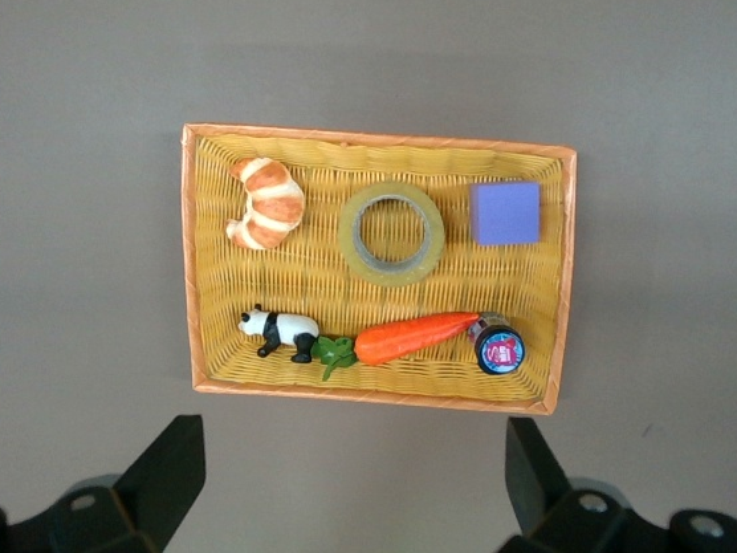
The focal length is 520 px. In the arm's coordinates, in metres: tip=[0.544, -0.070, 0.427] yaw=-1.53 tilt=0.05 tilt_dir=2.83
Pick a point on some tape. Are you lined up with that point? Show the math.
Tape: at (385, 273)
Where the gripper would land: (384, 258)
Gap right in the image ≈ 0.002 m
Gap up in the image ≈ -0.011 m
Image right, in the arm's axes = (cos(yaw), sin(yaw)) = (cos(-1.53), sin(-1.53)) = (0.041, -0.999)
Image up, in the arm's axes = (-sin(yaw), cos(yaw)) = (0.999, 0.041)
Move = gap right * image right + gap up * image up = 0.002 * (0.041, -0.999) + (-0.011) * (0.999, 0.041) = (-0.011, -0.002) m
New position = tip + move = (0.544, -0.070) + (-0.011, -0.002) = (0.533, -0.072) m
Length of the move = sqrt((-0.011)^2 + (-0.002)^2) = 0.011 m
Lined up (within 0.02 m)? 0.011 < 0.02, so yes
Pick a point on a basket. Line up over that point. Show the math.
Basket: at (301, 277)
Where the gripper would land: (384, 258)
Gap right in the image ≈ -0.096 m
Gap up in the image ≈ -0.021 m
Image right, in the arm's axes = (cos(yaw), sin(yaw)) = (cos(-1.53), sin(-1.53)) = (0.041, -0.999)
Image up, in the arm's axes = (-sin(yaw), cos(yaw)) = (0.999, 0.041)
Move = gap right * image right + gap up * image up = -0.096 * (0.041, -0.999) + (-0.021) * (0.999, 0.041) = (-0.025, 0.095) m
New position = tip + move = (0.544, -0.070) + (-0.025, 0.095) = (0.519, 0.025) m
Length of the move = sqrt((-0.025)^2 + 0.095^2) = 0.098 m
Lined up to begin with (within 0.02 m)? 0.098 >= 0.02, so no
